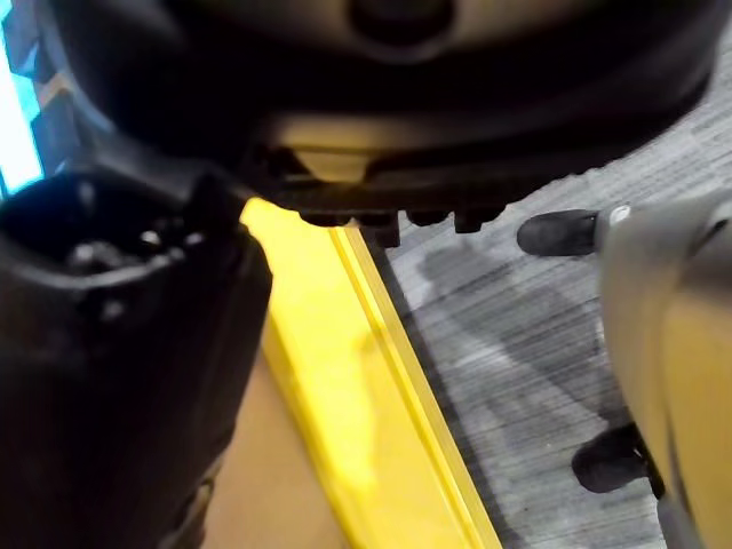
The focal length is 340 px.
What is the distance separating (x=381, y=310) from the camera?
44.5 cm

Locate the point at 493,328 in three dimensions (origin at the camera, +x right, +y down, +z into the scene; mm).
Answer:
(209, 83, 605)

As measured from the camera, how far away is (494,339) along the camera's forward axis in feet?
1.985

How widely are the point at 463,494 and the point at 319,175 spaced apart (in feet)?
1.676

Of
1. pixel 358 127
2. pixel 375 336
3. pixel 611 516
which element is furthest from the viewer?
pixel 611 516

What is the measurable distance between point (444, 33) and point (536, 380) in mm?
638

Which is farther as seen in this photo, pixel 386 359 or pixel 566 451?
pixel 566 451

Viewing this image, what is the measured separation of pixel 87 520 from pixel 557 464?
70.8 centimetres

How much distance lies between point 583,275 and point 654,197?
0.488 feet

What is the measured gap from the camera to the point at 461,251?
61.1 cm

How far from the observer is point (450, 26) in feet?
0.134

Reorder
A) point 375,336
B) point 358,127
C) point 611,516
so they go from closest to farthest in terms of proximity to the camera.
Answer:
point 358,127
point 375,336
point 611,516

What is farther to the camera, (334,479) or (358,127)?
(334,479)

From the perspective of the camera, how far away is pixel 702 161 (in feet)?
1.620

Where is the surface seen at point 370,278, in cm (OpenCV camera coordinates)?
(-0.5, -0.3, 45.8)

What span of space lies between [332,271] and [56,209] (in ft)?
1.321

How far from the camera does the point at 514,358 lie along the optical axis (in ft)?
1.958

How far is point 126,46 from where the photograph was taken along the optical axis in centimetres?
3.9

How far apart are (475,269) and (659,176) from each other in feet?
0.977

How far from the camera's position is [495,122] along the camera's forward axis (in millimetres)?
51

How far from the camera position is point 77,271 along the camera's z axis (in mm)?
40

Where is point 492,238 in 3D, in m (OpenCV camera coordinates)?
(0.203, -0.073, 0.592)

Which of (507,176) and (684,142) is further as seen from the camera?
(684,142)
